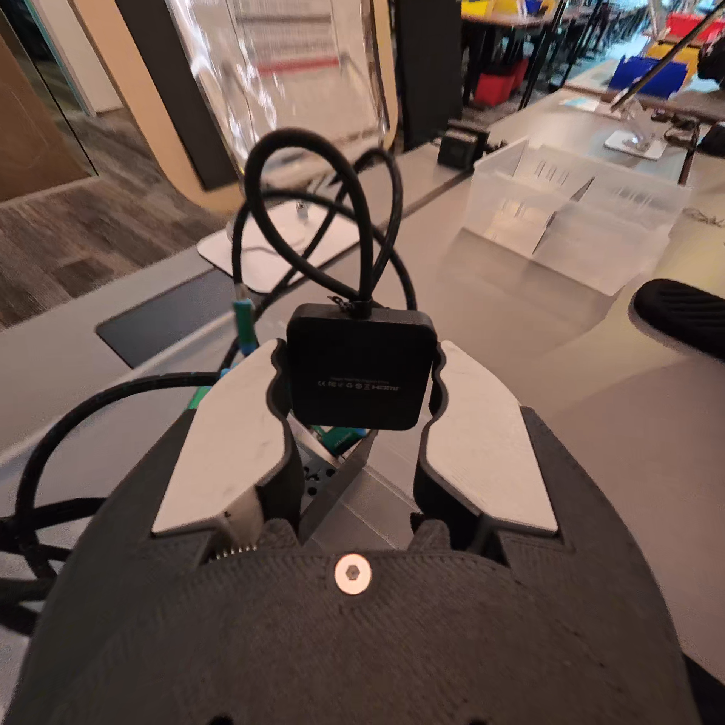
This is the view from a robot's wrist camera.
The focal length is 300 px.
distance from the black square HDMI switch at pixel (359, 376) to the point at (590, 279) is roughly 506 mm
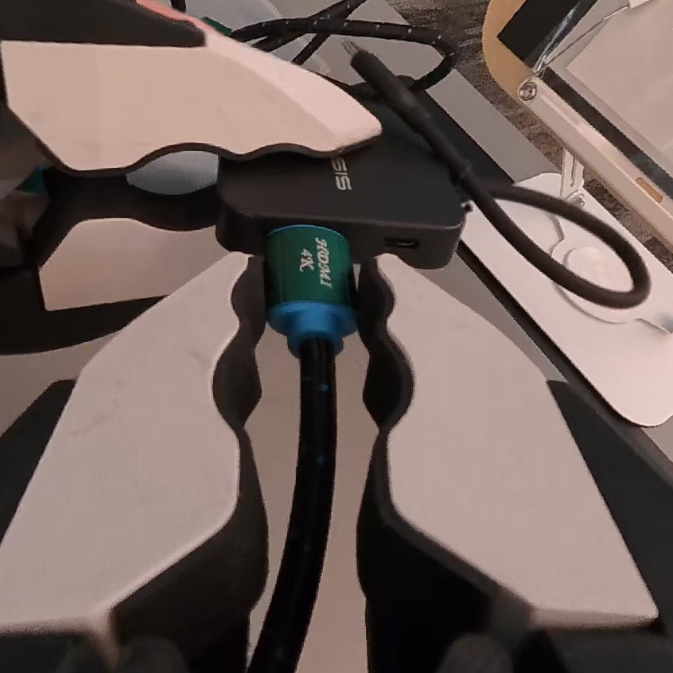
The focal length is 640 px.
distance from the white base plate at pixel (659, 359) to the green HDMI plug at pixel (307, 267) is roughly 448 mm
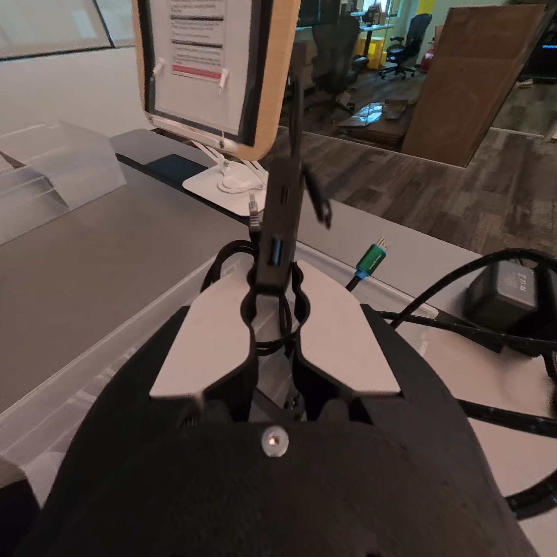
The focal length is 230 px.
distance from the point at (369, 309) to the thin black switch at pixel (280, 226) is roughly 52 mm
